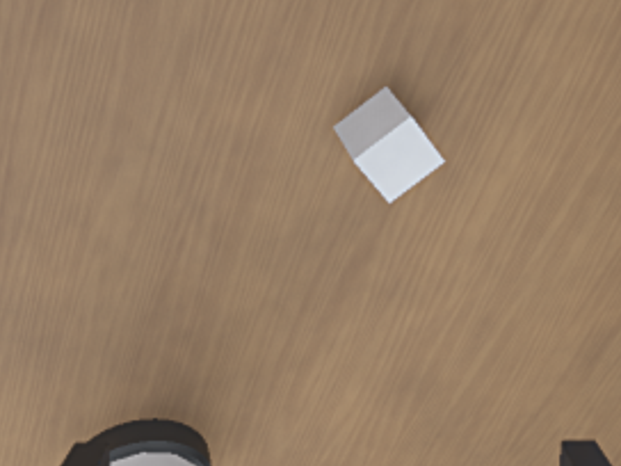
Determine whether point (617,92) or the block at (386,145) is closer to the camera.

the block at (386,145)

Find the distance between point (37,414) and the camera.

about 44.5 cm

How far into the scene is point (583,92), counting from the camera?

about 41.0 cm

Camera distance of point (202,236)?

about 40.0 cm

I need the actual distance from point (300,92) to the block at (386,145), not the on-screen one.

about 5.2 cm

